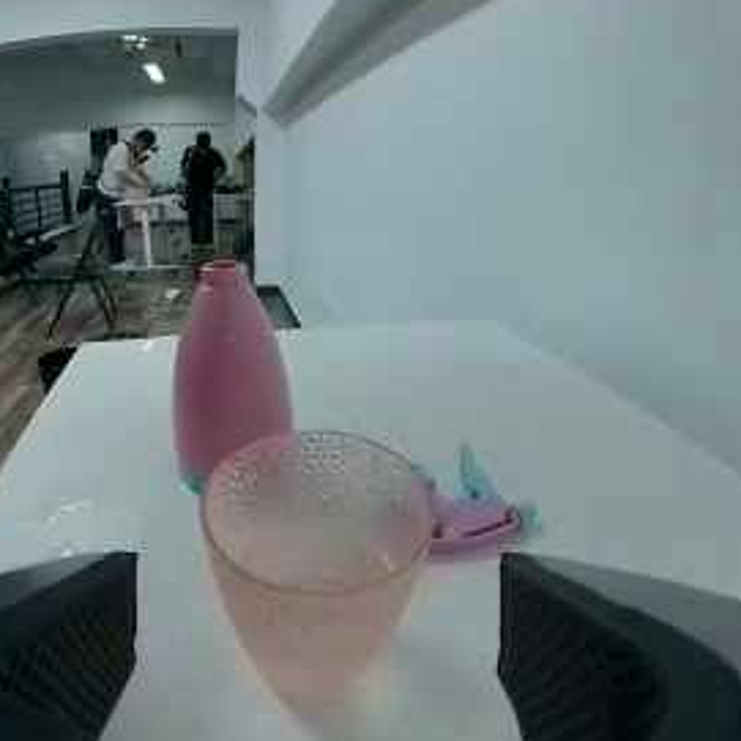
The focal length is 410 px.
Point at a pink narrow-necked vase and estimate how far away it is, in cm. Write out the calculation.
Position in the image: (228, 400)
Edges: (176, 377), (285, 377)
Apparent size = 285 - 176 = 109 px
Actual size ≈ 6.7 cm
Depth = focal length · actual size / apparent size = 410 · 6.7 / 109 = 25.2 cm
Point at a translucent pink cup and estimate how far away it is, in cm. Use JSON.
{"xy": [313, 520], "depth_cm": 16.3}
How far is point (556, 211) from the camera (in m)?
0.537
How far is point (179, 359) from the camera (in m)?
0.250
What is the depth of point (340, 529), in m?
0.160
